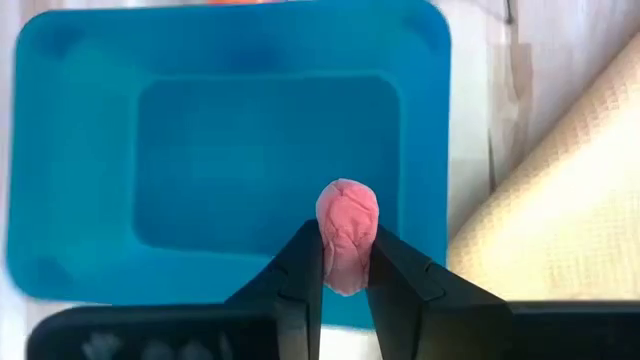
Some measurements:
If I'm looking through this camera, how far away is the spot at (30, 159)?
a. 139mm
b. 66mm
a.
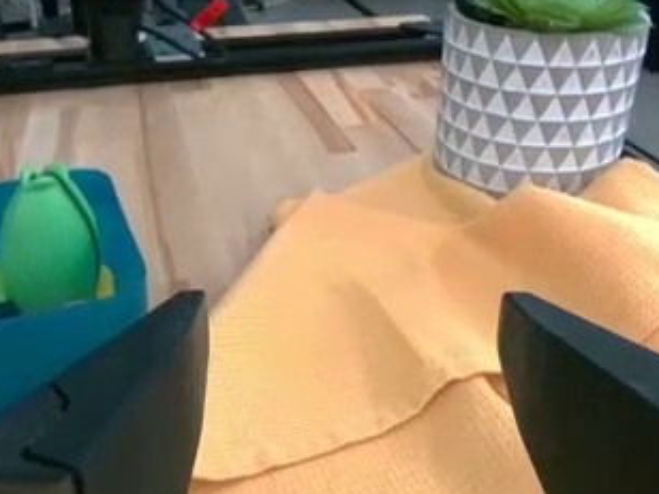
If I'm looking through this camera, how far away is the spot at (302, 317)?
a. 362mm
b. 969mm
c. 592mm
a.
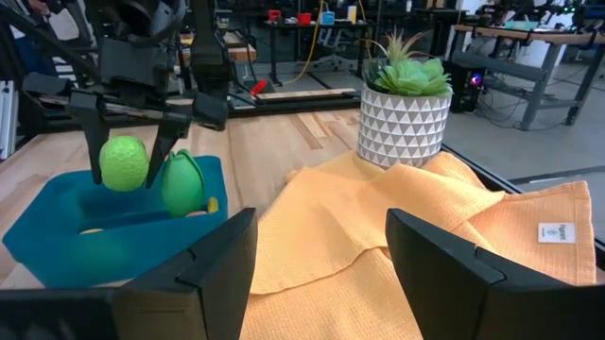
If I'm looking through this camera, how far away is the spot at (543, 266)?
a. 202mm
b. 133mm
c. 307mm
c.
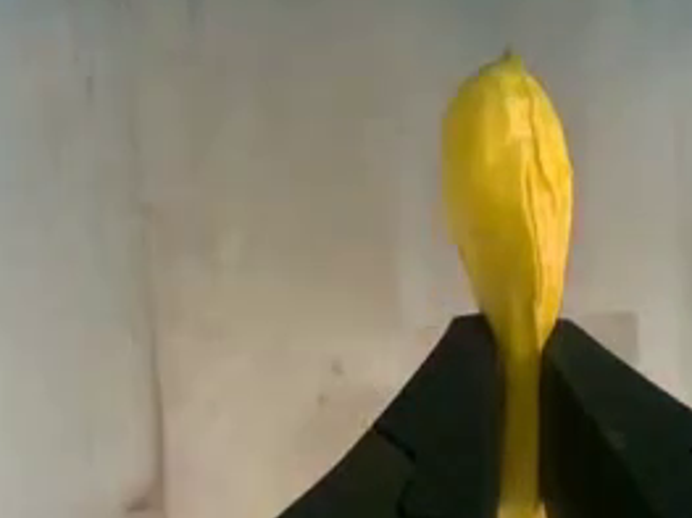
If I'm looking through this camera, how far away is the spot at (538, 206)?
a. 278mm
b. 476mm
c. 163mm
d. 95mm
d.
